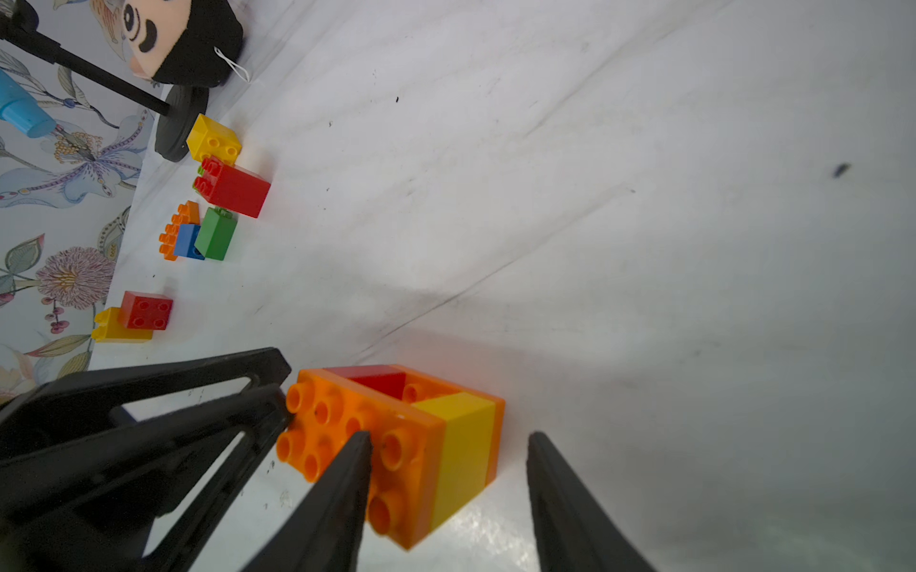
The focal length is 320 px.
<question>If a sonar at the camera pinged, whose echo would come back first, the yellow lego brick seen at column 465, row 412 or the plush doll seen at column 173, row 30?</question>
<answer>the yellow lego brick</answer>
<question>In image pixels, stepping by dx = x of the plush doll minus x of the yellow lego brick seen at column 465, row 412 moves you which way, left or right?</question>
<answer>left</answer>
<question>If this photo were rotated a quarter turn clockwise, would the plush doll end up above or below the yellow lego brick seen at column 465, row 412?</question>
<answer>above</answer>
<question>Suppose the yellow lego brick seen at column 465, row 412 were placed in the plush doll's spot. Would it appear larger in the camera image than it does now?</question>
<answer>no</answer>
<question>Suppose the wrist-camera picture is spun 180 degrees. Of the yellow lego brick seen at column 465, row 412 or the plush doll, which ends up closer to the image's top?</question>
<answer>the yellow lego brick</answer>
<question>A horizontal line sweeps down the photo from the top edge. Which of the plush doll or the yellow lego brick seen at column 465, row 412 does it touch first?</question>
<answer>the plush doll</answer>
